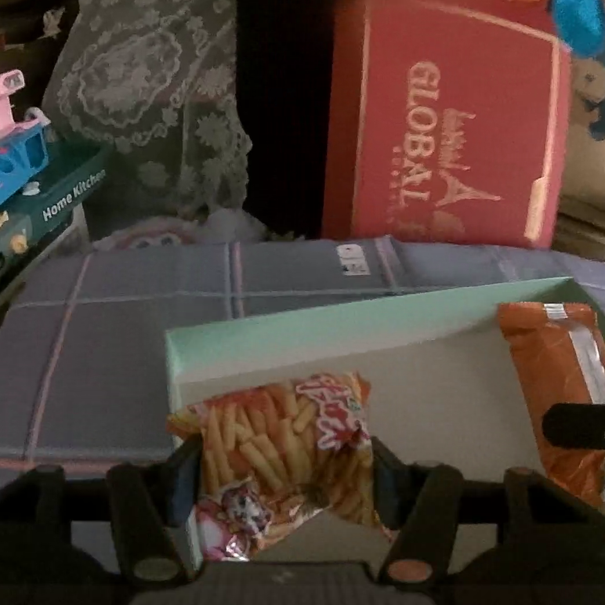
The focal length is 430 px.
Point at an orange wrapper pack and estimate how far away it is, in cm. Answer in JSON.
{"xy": [288, 453], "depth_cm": 12.7}
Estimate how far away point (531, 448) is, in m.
0.28
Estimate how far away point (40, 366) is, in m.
0.32
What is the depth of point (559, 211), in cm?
57.5
